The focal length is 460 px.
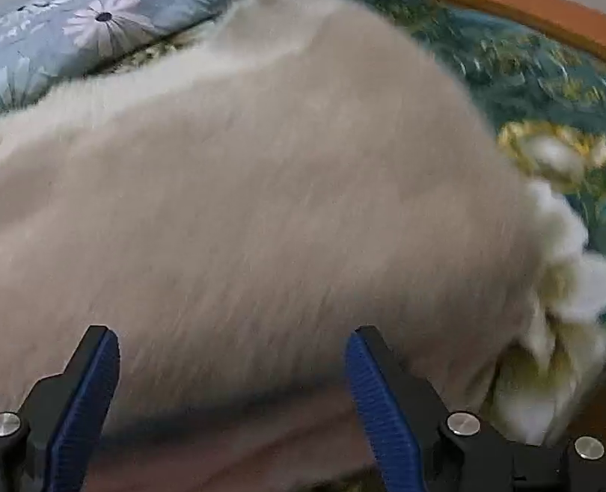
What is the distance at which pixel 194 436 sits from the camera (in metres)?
0.203

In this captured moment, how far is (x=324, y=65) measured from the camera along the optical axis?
0.699 ft

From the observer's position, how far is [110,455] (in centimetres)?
19.6

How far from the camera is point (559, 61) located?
440 mm

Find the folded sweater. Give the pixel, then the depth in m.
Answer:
(202, 227), 0.152 m

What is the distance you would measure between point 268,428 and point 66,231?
0.128 meters

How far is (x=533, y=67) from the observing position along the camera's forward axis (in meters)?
0.442

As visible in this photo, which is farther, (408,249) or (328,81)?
(328,81)

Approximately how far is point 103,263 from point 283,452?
135mm

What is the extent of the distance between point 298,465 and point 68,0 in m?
0.949

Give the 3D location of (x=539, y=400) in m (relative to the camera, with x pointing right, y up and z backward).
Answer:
(0.148, -0.094, -0.247)

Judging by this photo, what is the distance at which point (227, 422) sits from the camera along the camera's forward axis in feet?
0.669

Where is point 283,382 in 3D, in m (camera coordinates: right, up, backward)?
(-0.005, -0.044, -0.146)

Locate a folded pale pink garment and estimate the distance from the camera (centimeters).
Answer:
(202, 489), 21.1 centimeters

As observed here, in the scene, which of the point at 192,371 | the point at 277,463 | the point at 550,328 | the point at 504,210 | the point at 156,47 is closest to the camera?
the point at 192,371

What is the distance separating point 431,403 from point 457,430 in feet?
0.035

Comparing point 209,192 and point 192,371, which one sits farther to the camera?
point 209,192

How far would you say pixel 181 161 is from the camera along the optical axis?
0.566ft

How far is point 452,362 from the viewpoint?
0.229m
